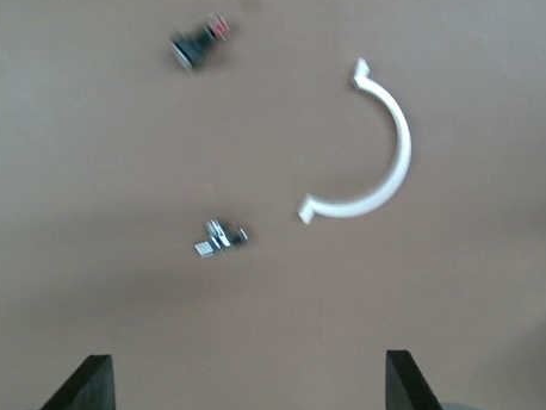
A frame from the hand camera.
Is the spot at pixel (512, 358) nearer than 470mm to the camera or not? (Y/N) N
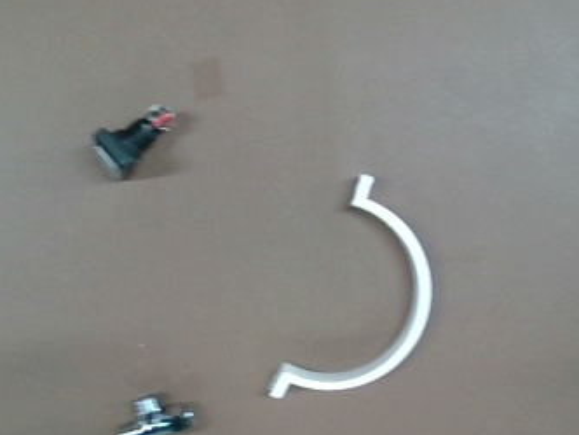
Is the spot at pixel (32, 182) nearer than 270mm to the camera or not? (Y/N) N
